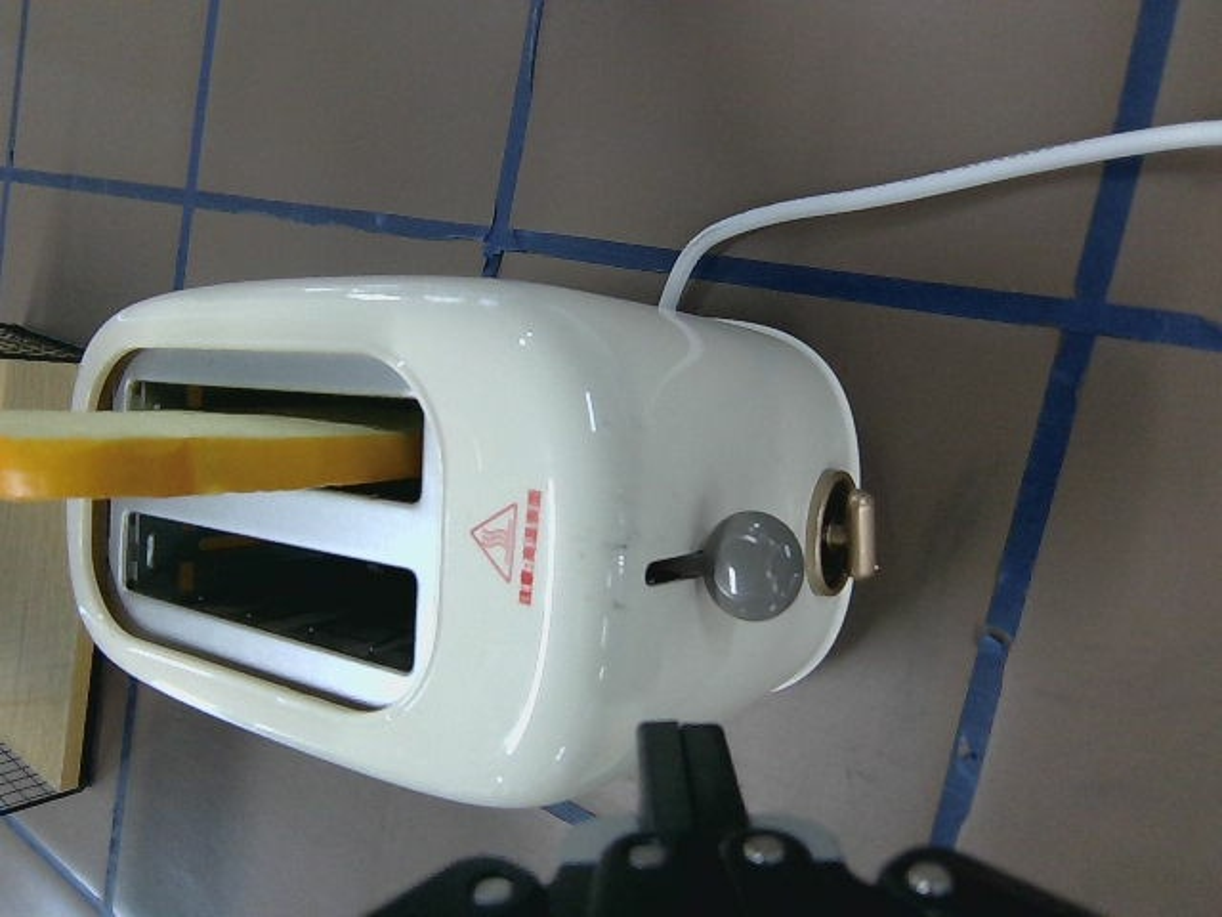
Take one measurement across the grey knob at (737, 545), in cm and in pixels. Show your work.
True size ≈ 2.1 cm
Edges: (716, 600), (750, 511)
Size in pixels = √((750 - 716)² + (600 - 511)²) = 95 px
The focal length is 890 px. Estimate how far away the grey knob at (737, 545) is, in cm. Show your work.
Depth = focal length · true size / size in pixels = 890 · 2.1 / 95 = 19.7 cm
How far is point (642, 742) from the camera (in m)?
0.150
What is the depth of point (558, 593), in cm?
18.6
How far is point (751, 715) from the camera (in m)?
0.340
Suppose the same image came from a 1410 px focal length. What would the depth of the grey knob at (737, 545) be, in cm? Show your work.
Depth = focal length · true size / size in pixels = 1410 · 2.1 / 95 = 31.2 cm
